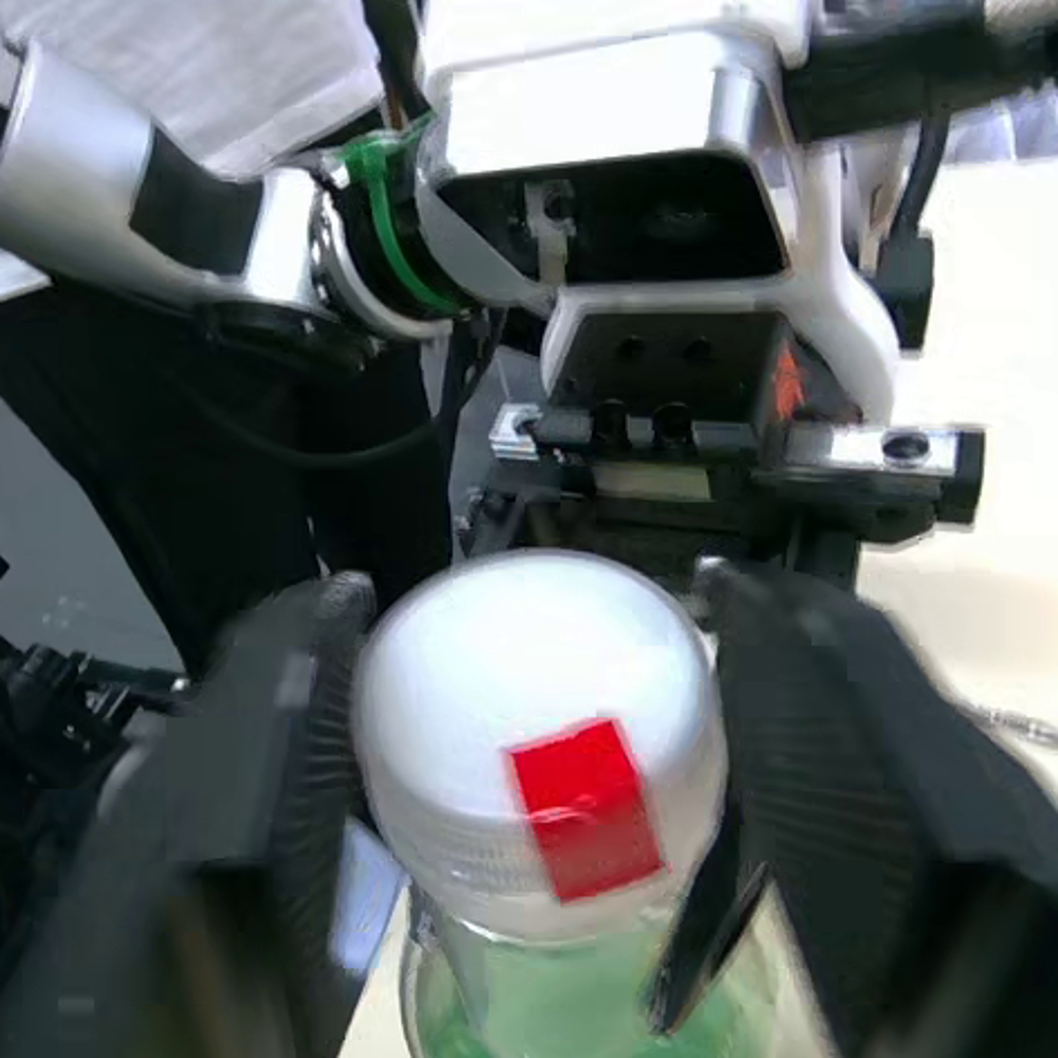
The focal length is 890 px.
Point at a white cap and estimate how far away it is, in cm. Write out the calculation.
Position in the image: (539, 718)
Edge pixels: (510, 553), (571, 936)
Span in pixels = √((571 − 510)² + (936 − 553)²) = 388 px
True span ≈ 4.1 cm
Depth = focal length × true span / span in pixels = 890 × 4.1 / 388 = 9.4 cm
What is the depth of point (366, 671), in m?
0.10
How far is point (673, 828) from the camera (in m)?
0.09
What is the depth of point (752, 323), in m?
0.13
